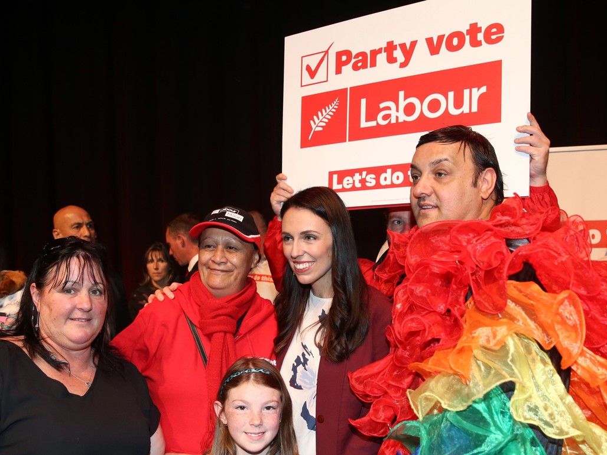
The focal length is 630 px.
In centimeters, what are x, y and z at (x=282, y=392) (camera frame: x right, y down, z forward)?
(-8, 61, 234)

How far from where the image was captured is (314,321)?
8.34 ft

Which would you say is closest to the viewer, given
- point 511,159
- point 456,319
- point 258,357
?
point 456,319

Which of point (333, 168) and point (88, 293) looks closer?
point (88, 293)

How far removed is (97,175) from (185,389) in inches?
187

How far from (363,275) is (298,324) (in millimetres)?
343

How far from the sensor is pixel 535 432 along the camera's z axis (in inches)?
59.9

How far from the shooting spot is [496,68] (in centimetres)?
227

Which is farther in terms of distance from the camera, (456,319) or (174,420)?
(174,420)

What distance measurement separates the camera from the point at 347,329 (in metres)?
2.35

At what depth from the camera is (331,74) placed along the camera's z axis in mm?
2715

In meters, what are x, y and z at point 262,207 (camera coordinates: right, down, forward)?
(-0.39, -0.19, 5.95)

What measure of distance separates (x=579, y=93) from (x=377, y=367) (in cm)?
391

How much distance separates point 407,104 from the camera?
8.16 ft

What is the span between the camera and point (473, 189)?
2.03 m

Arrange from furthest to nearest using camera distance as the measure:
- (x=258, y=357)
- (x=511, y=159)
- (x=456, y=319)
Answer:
(x=258, y=357) > (x=511, y=159) > (x=456, y=319)

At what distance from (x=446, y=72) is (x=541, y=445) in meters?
1.42

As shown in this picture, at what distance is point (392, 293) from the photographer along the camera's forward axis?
2532 mm

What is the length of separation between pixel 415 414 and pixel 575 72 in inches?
160

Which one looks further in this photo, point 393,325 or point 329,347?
point 329,347

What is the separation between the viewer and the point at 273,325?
2.83 m

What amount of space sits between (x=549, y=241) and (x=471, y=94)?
2.86ft

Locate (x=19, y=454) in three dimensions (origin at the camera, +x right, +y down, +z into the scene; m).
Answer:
(-0.86, 0.69, 1.94)
